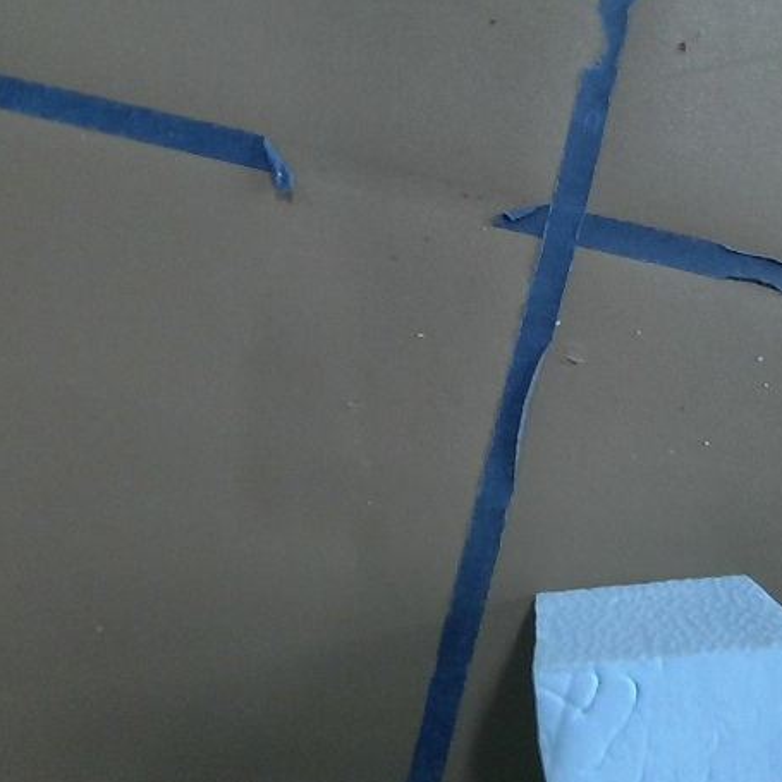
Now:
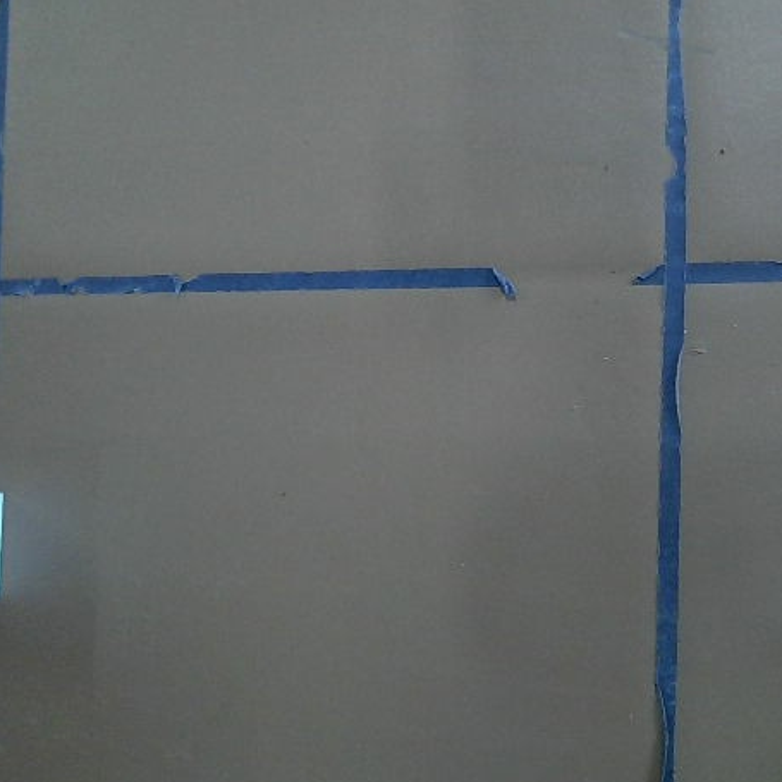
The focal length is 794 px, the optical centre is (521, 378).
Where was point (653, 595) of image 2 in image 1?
[409, 739]
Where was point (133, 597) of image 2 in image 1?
out of view
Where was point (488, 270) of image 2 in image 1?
[256, 139]
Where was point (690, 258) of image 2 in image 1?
[592, 206]
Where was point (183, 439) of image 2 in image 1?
out of view
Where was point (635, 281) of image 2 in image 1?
[497, 219]
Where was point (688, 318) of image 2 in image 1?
[567, 302]
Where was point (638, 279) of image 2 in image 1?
[503, 218]
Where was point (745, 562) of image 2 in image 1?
hidden
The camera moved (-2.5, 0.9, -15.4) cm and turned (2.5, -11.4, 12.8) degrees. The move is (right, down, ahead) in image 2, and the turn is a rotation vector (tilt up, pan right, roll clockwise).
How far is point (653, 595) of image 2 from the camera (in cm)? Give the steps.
Same point in image 1: (409, 739)
Lens distortion: small
Corrected for the turn = (409, 739) rotated by (-2.5, 11.4, -12.8) degrees = (654, 781)
Shift in y = 781 − 595 = 186 px
Pixels from centre = 781 − 378 = 403 px
Depth = (focal length × move down − pixels from centre × move ahead) / shift = (794 × 0.9 − 403 × (-15.4)) / 186 = (714.6 − (-6206.2)) / 186 = 6920.8 / 186 = 37.2 cm
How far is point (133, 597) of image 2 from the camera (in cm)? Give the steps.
Same point in image 1: out of view, so can't triangulate
Depth ≈ 43.5 cm
